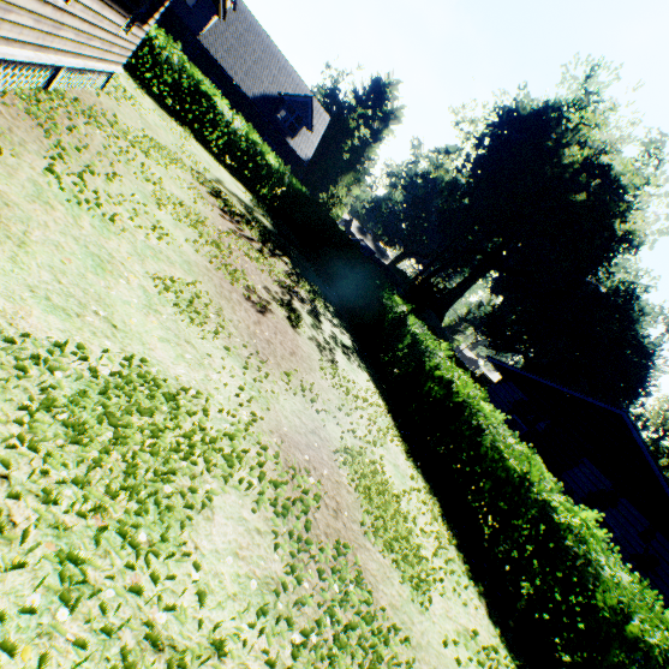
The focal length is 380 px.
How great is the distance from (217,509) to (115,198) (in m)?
6.38

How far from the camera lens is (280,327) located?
30.4 feet

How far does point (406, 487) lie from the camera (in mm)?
8081

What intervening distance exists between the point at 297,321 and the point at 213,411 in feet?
19.5

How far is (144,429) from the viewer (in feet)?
12.3

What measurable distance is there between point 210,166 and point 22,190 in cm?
1373

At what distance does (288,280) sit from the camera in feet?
43.9

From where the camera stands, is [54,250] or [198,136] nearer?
[54,250]

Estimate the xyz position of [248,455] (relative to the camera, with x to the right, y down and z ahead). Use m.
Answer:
(-1.06, 1.49, 4.66)

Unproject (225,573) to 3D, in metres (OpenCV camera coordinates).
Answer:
(-0.95, 2.07, 3.25)

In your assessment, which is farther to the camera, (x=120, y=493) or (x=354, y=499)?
(x=354, y=499)

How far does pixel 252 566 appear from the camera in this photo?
11.5 feet

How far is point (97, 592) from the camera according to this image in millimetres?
2462

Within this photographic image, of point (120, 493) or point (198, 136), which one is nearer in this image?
point (120, 493)

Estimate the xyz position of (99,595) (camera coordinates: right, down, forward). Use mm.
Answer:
(-1555, 1722, 2479)

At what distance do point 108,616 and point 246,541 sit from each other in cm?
140

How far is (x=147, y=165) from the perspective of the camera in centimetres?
1025

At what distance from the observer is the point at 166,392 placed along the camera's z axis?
4.34 m

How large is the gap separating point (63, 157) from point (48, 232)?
2611mm

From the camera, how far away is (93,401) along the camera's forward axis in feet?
11.8

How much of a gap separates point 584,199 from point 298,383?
35.9 m

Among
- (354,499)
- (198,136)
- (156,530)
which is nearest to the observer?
(156,530)

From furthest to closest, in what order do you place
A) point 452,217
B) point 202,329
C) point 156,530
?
1. point 452,217
2. point 202,329
3. point 156,530
